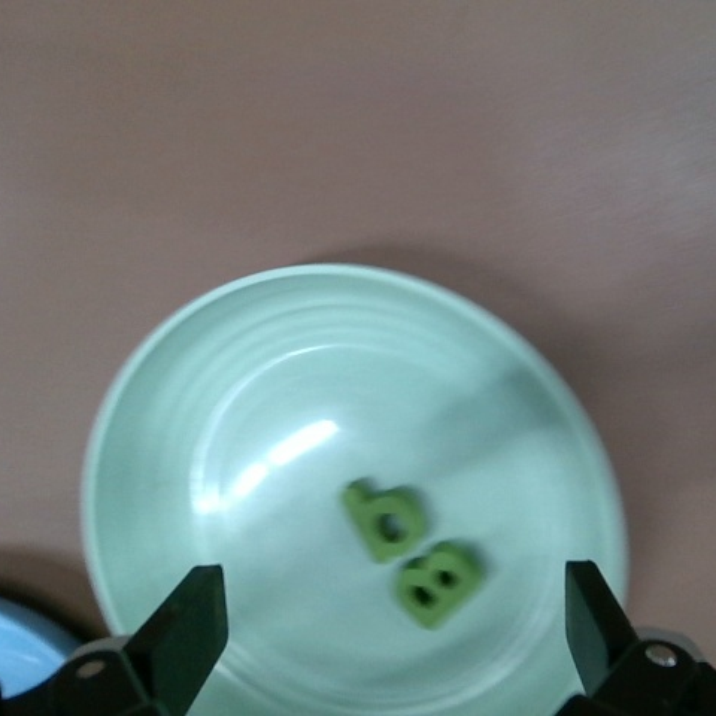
Move the end effector until it points at the plate at <337, 433> — how far in each direction, sideways and vertical?

left: 26 millimetres, up: 25 millimetres

What's the approach-axis offset to the plate at <337, 433> from the fingertips?

62 millimetres

